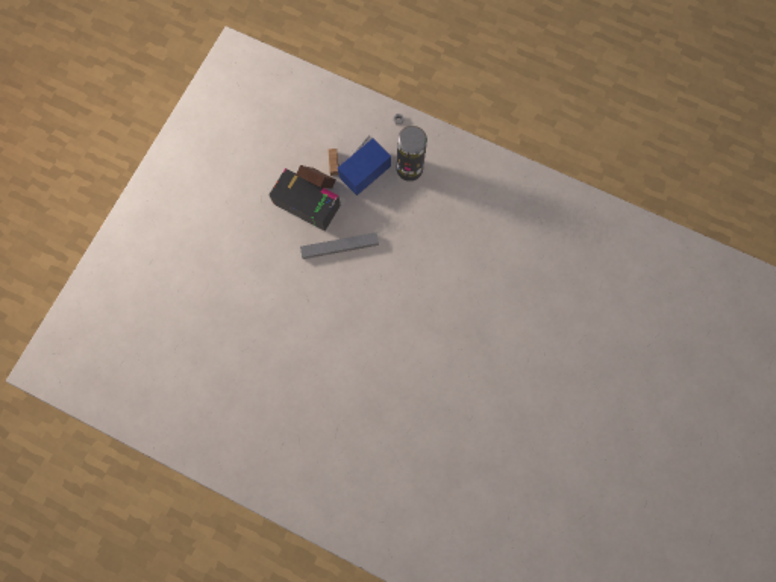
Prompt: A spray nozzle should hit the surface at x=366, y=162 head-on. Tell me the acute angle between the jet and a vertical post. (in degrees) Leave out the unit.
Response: 1

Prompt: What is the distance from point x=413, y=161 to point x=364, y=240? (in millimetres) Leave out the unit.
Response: 174

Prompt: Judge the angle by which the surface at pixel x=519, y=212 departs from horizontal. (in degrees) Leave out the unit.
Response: 0

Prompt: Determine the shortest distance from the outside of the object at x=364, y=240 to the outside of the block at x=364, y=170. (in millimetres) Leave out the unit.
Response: 86

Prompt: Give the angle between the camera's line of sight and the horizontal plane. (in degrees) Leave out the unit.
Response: 77

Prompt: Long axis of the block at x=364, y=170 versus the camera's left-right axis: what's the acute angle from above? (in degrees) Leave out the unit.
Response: 43

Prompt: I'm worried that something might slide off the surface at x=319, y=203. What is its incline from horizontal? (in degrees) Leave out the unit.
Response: 0

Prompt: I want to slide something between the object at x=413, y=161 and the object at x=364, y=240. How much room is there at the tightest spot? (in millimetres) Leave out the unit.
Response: 124

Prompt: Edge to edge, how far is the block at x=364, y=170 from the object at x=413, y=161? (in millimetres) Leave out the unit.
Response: 11

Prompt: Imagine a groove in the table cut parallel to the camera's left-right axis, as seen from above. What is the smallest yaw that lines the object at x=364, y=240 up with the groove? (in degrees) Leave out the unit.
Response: 11

